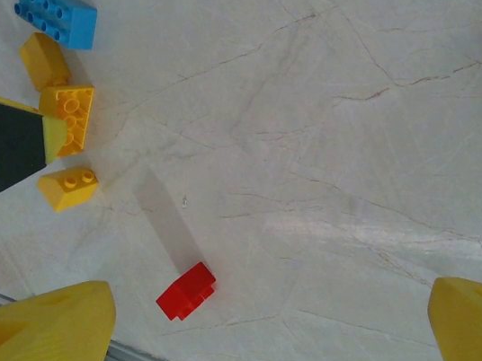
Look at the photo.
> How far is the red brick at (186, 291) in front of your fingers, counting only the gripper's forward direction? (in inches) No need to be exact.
~5 inches
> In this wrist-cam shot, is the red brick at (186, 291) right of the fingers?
No
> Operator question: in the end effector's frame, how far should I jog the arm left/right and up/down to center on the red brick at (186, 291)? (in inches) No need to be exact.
Left: 2 inches, down: 5 inches
